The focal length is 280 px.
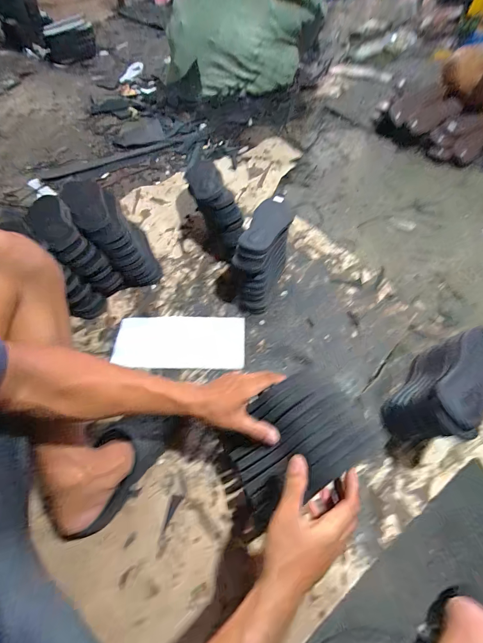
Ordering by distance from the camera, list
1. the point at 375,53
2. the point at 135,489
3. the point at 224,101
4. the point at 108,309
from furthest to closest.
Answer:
the point at 375,53 > the point at 224,101 > the point at 108,309 > the point at 135,489

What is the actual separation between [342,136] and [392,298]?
2.545 feet

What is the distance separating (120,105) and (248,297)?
46.58 inches

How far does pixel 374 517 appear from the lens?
520 millimetres

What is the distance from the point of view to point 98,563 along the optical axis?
0.502 metres

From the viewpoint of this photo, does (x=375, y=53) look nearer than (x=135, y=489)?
No

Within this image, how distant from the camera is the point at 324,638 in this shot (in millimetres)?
462

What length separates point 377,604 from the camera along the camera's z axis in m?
0.472

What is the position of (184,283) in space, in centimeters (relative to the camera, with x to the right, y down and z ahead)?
(-14.9, -10.8, 74.8)

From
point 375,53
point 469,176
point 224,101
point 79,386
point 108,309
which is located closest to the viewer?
point 79,386

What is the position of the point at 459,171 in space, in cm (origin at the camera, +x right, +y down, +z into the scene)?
(78.2, -54.2, 93.1)

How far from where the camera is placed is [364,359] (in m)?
0.636

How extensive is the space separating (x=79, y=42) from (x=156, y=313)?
214.6cm

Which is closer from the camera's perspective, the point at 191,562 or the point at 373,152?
the point at 191,562

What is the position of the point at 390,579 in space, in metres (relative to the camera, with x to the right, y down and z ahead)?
(0.234, 0.393, 0.482)

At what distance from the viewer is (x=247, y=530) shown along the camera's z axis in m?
0.519

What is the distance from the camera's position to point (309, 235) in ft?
2.663

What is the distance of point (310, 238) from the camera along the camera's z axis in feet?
2.639

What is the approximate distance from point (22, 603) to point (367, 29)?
7.110 ft

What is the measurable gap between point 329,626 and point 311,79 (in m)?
1.825

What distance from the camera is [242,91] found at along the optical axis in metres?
1.113

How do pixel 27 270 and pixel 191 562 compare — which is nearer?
pixel 27 270

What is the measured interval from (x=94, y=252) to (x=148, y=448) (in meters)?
0.429
